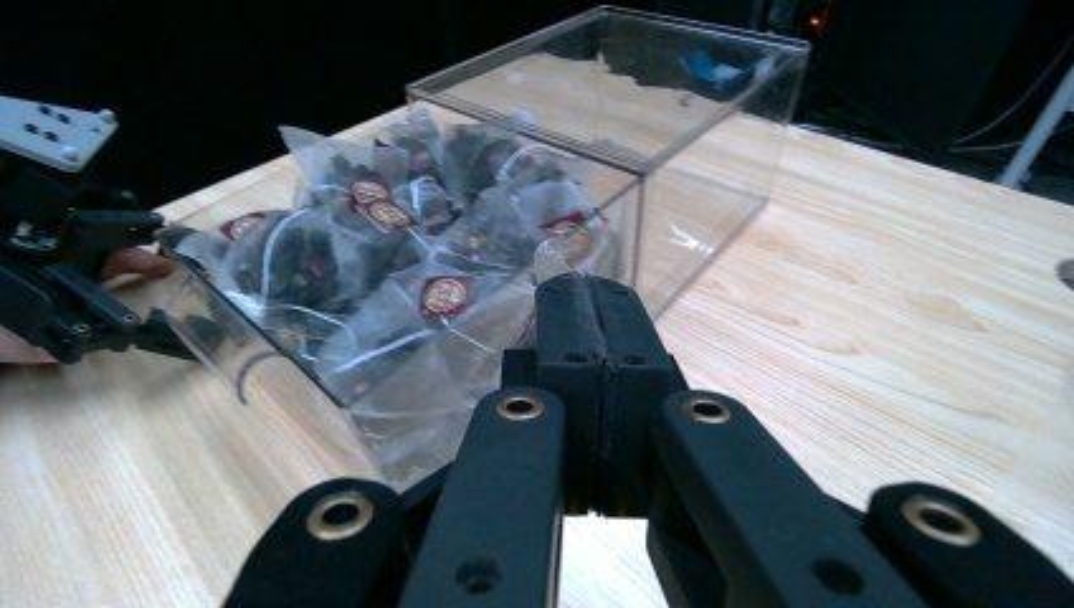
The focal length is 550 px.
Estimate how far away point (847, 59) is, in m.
1.674
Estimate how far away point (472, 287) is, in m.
0.209
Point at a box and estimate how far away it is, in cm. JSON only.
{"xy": [647, 97], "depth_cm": 43.2}
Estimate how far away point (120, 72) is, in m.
0.861
